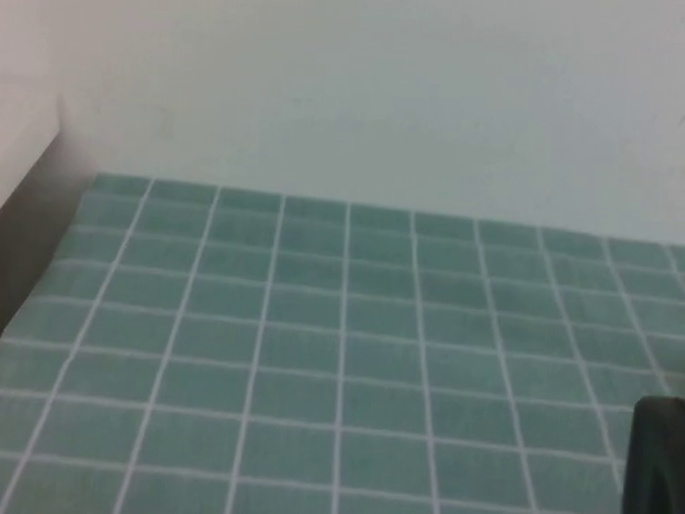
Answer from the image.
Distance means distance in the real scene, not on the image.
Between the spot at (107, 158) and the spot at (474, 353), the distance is 0.316 m.
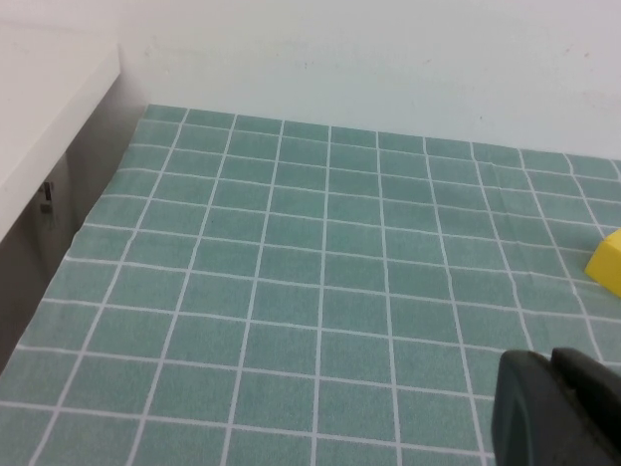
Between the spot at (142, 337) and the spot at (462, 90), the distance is 0.403 m.
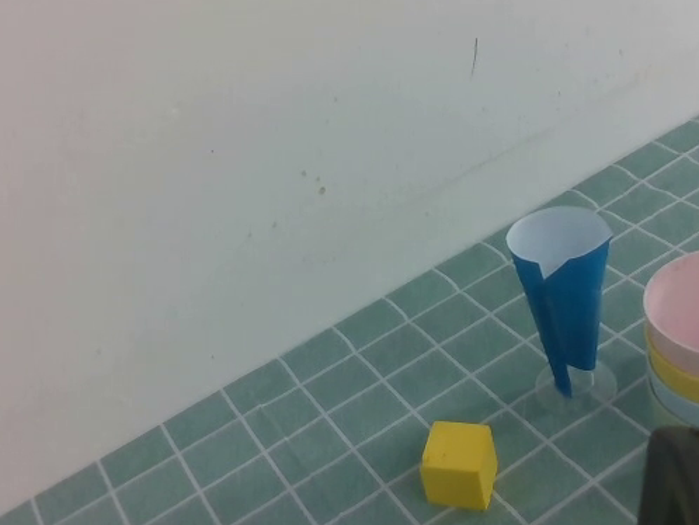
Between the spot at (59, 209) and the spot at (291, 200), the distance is 0.160 m.
